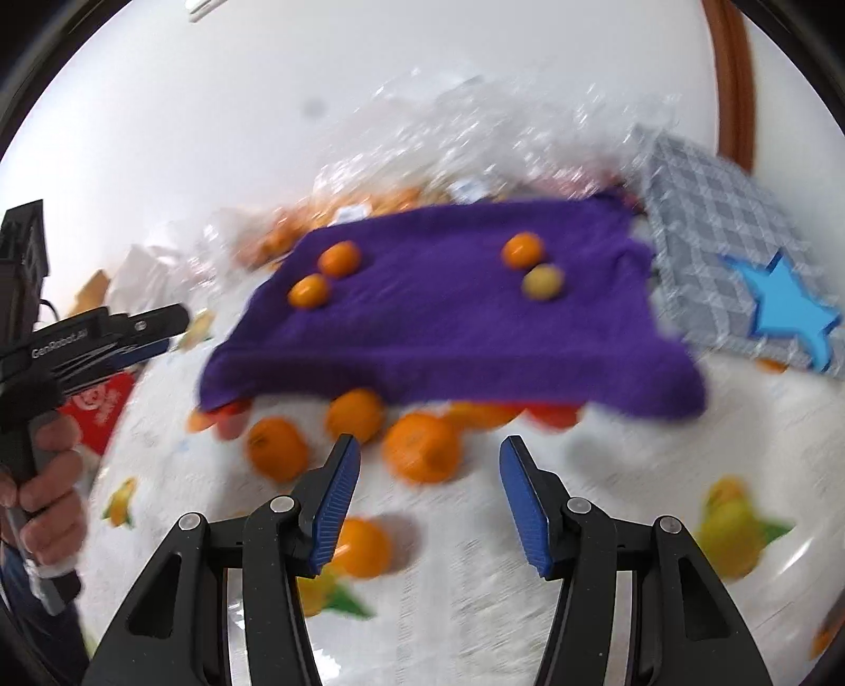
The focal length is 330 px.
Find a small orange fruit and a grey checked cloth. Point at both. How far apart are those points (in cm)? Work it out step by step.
Small orange fruit: pixel (421, 448), depth ≈ 15.7 cm
Grey checked cloth: pixel (685, 201), depth ≈ 22.6 cm
Offset across the image ≈ 33.7 cm
Depth offset = 22.6 − 15.7 = 6.9 cm
Distance = √(offset across the image² + depth offset²) = √(33.7² + 6.9²) = 34.4 cm
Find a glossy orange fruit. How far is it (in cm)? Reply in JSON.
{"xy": [365, 551], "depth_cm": 13.2}
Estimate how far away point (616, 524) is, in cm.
6.9
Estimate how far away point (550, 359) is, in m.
0.17
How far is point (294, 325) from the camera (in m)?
0.29
